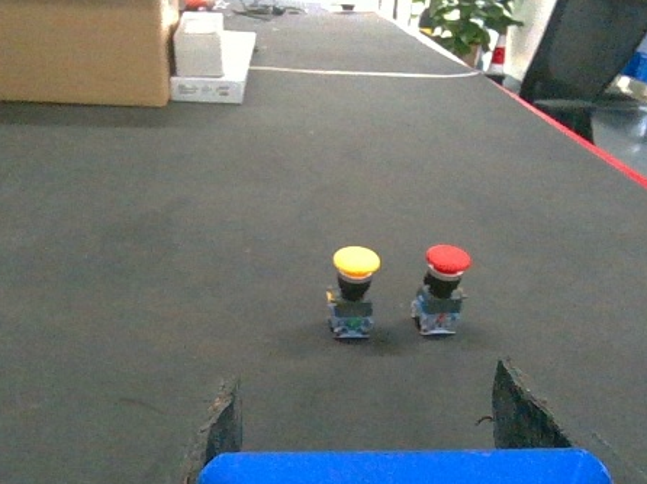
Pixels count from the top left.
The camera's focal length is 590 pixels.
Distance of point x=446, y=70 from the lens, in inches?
approximately 61.2 in
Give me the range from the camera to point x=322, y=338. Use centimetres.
approximately 51.8 cm
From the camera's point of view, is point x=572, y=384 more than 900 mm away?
no
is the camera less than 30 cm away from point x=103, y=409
no
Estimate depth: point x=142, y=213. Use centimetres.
approximately 72.1 cm
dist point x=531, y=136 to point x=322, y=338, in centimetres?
approximately 75.6 cm
